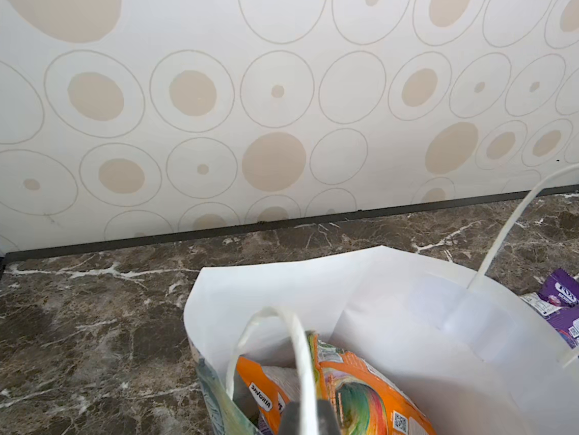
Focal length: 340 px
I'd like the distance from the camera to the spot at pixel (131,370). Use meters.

0.416 m

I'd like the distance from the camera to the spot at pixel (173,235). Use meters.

0.574 m

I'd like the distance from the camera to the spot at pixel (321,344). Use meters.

0.262 m

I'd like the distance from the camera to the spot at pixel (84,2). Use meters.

0.360 m

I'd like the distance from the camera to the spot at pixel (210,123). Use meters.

0.482 m

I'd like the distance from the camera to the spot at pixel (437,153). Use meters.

0.620 m

